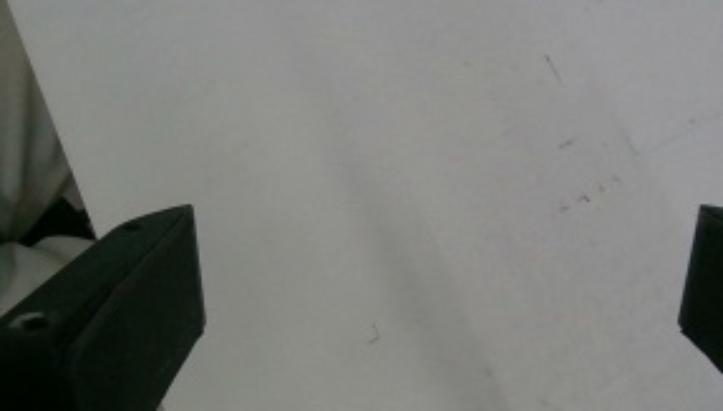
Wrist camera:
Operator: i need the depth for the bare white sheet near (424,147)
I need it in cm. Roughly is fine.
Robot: The bare white sheet near (424,147) sits about 27 centimetres away.
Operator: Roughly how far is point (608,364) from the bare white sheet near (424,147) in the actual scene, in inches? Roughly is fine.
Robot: Around 5 inches, point to point.
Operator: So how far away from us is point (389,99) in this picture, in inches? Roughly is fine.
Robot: Roughly 11 inches.
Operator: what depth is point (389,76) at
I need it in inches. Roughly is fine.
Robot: Depth: 11 inches.
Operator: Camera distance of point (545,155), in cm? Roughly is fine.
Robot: Maybe 26 centimetres.
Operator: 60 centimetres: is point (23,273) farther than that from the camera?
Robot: No.
